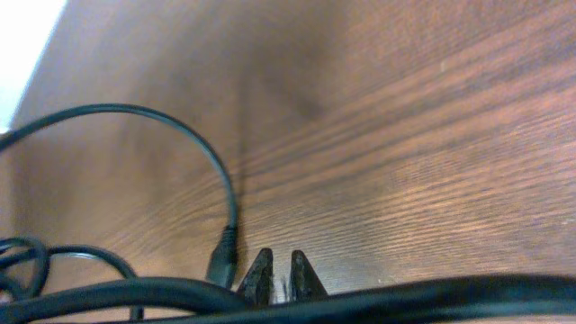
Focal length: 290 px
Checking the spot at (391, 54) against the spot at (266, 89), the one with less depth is the spot at (391, 54).
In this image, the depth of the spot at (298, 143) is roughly 18.1 cm.
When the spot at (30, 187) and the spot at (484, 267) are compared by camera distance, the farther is the spot at (30, 187).
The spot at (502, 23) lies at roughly 11.7 cm from the camera.
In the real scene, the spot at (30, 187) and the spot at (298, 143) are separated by 74.2 cm, point to point.
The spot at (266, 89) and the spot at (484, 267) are 15.4 cm apart.
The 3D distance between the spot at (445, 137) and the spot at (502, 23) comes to 5.0 cm.
